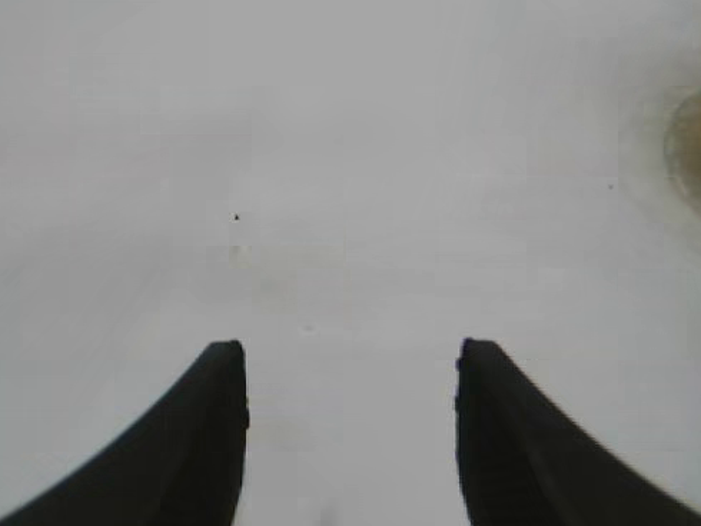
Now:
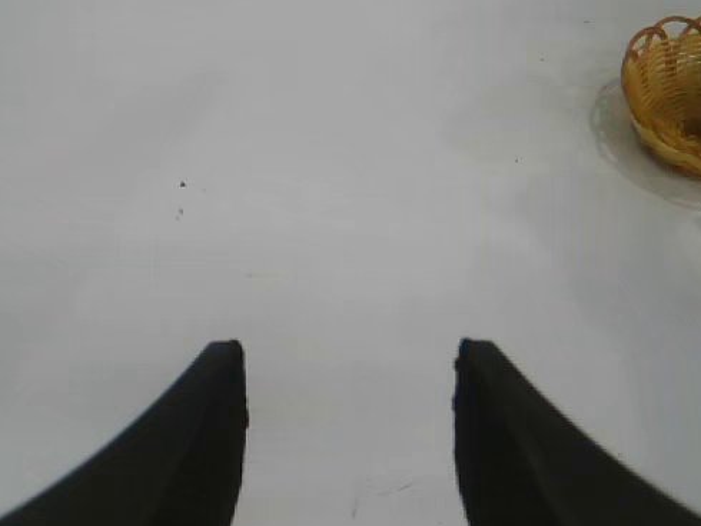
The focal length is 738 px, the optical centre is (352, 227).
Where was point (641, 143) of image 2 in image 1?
out of view
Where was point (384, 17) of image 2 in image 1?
[445, 18]
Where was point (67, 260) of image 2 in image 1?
[122, 299]
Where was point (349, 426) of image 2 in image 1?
[398, 489]
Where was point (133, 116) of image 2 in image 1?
[185, 137]
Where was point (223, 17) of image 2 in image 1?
[276, 19]
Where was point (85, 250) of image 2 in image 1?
[139, 289]
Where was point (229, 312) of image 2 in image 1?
[281, 360]
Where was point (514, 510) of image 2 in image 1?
on the gripper
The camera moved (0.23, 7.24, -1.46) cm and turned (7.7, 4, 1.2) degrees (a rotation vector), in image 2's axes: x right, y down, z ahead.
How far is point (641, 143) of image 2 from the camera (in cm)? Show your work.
Match in image 1: out of view, so can't triangulate
Depth ≈ 43.5 cm
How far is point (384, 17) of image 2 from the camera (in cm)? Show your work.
Match in image 1: (445, 18)
Lens distortion: small
With the camera's turn undone = (445, 18) rotated by (-7.7, -4, -1.2) degrees = (388, 121)
Shift in y = 121 - 17 = 104 px
Pixels from centre = 121 - 227 = -106 px
Depth = (focal length × move down - pixels from centre × move ahead) / shift = (738 × 7.24 - (-106) × (-1.46)) / 104 = (5343.12 - 154.76) / 104 = 5188.36 / 104 = 49.9 cm
